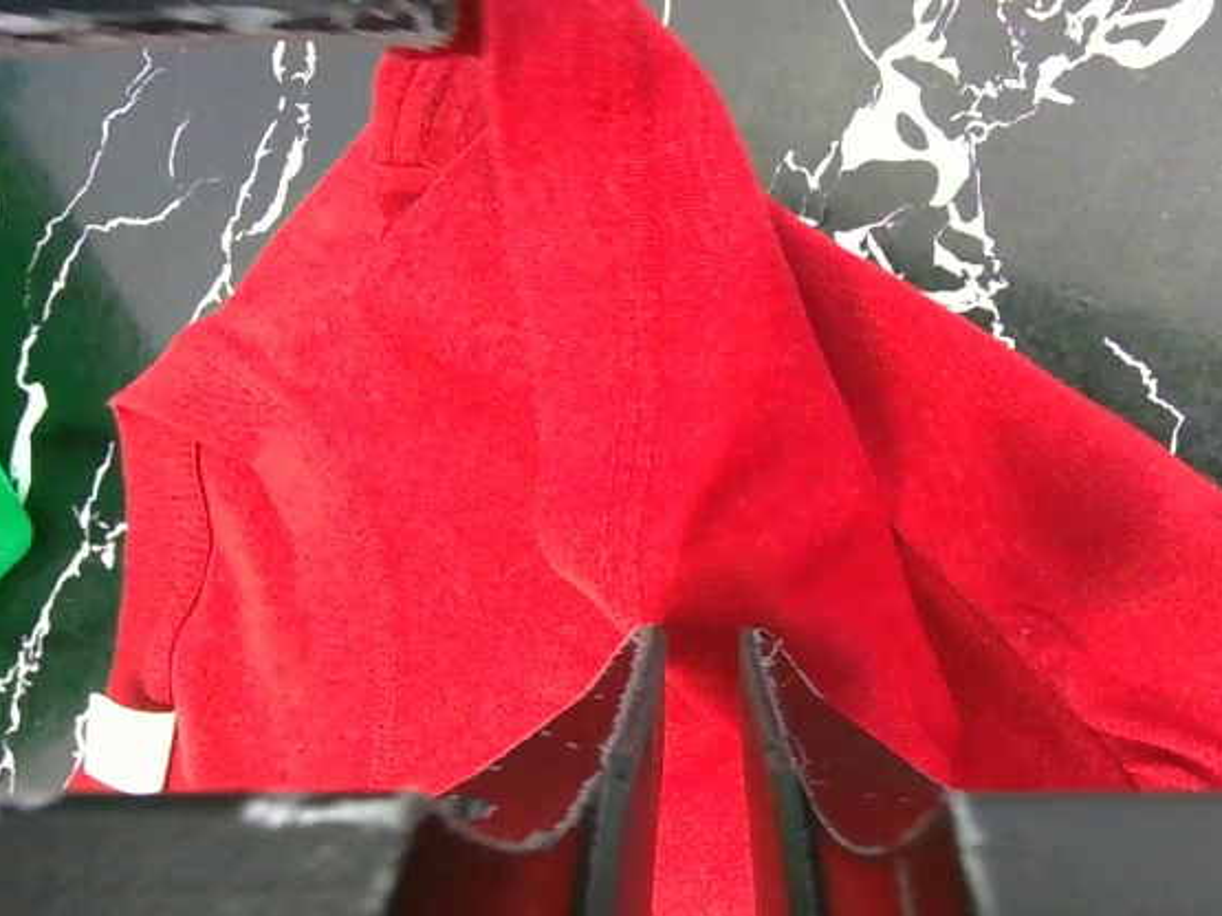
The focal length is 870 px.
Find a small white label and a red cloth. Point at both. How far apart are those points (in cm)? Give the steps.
Small white label: at (124, 738), depth ≈ 21.8 cm
Red cloth: at (540, 395), depth ≈ 14.9 cm
Offset across the image ≈ 14.2 cm
Depth offset = 21.8 − 14.9 = 6.9 cm
Total distance = √(offset across the image² + depth offset²) = √(14.2² + 6.9²) = 15.8 cm
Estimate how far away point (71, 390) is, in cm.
24.0
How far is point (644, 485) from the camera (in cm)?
14.6
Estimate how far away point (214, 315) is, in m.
0.216
